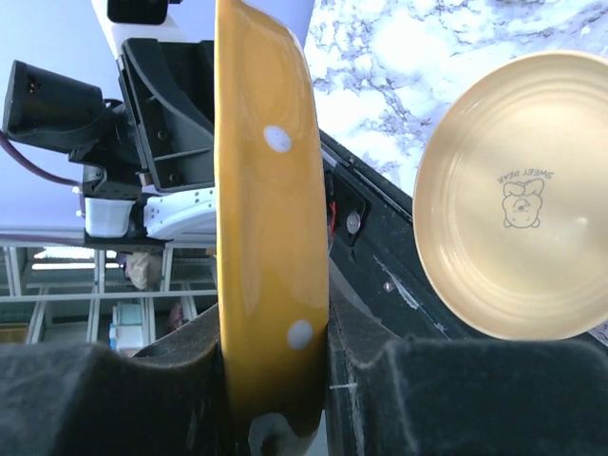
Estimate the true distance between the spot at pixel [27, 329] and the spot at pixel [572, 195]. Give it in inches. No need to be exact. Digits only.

107

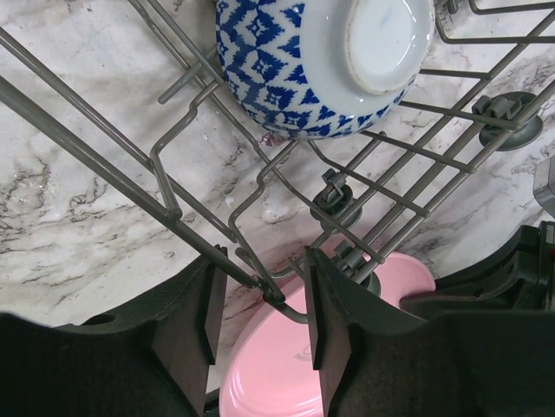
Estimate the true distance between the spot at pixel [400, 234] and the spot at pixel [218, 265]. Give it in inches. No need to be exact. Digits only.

3

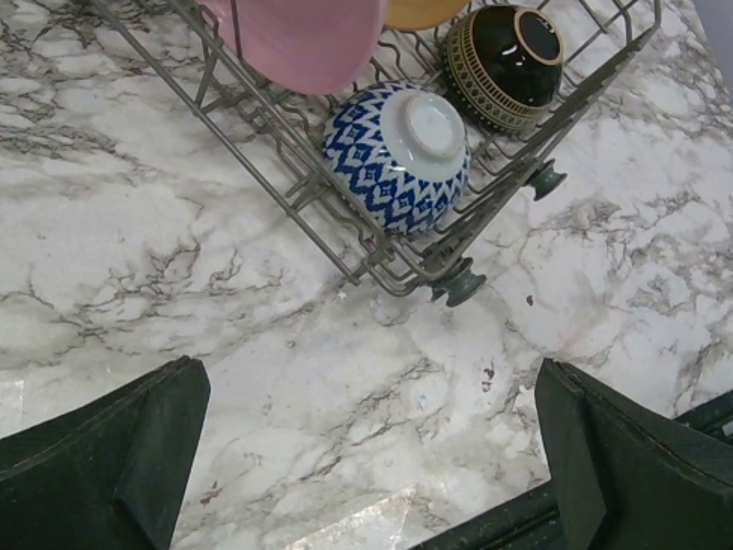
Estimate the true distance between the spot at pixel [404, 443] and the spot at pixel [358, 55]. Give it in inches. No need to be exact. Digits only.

10

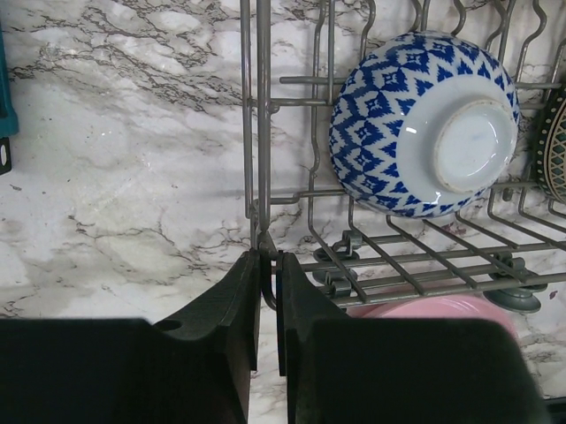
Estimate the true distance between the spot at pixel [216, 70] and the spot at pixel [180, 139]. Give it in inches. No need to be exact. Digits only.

2

